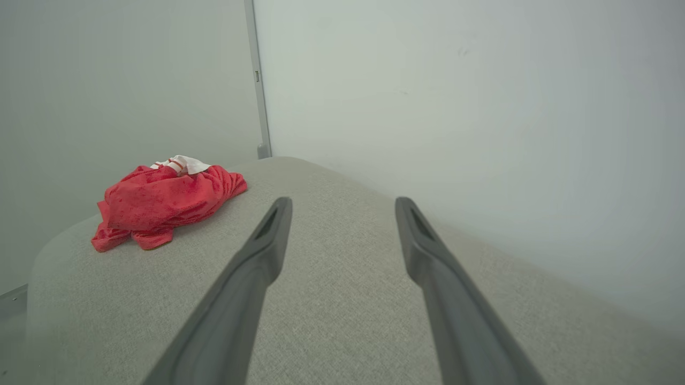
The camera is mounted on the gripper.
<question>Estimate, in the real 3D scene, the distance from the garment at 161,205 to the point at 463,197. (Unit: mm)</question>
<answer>about 558 millimeters</answer>
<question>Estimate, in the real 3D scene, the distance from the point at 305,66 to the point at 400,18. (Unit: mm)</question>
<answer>about 336 millimeters</answer>
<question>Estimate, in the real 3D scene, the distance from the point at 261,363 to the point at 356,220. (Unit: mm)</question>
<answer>about 239 millimeters</answer>
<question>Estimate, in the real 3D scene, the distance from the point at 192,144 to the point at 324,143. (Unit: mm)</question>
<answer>about 441 millimeters</answer>
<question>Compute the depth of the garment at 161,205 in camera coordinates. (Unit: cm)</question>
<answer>about 35.0 centimeters</answer>
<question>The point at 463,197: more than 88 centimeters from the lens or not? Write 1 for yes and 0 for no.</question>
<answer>0</answer>
